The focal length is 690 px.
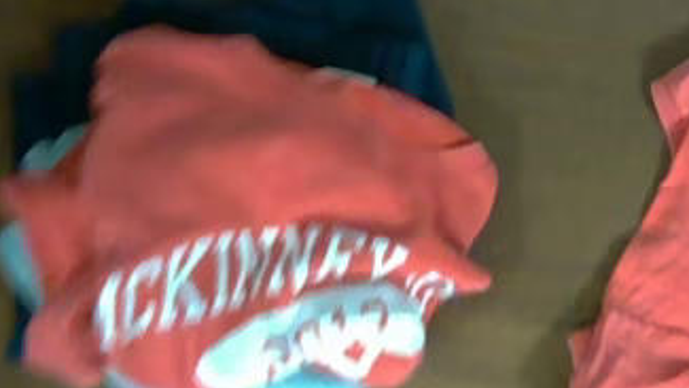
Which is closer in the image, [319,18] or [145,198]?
[145,198]

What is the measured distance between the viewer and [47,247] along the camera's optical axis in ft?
1.30

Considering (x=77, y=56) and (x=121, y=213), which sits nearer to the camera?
(x=121, y=213)

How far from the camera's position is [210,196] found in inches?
14.79

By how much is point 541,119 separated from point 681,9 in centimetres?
12.4

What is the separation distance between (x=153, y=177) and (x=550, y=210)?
0.25 meters

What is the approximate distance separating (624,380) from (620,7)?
25.4 centimetres

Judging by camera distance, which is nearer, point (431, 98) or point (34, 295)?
point (34, 295)

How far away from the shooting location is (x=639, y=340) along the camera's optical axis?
0.41 meters

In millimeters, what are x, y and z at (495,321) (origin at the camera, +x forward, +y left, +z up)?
(452, -102, -85)

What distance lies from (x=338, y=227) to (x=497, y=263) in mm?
128

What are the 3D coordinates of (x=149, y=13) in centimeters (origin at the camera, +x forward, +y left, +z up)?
(47.3, 12.4, 11.7)

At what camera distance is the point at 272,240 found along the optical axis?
0.39 meters

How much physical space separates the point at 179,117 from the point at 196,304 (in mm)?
100

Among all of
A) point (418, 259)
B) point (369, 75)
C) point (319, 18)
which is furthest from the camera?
point (319, 18)

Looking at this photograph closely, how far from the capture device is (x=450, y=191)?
43.4 cm

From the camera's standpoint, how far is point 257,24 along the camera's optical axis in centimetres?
47.4

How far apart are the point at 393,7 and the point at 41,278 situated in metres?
0.28

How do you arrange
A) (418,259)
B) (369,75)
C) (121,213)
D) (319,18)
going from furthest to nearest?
(319,18) > (369,75) > (418,259) > (121,213)

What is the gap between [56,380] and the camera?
512mm

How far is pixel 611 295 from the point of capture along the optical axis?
42.4cm

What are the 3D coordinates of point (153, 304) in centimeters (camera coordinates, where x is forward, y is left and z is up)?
(36.5, 9.5, -5.6)

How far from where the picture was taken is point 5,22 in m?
0.56
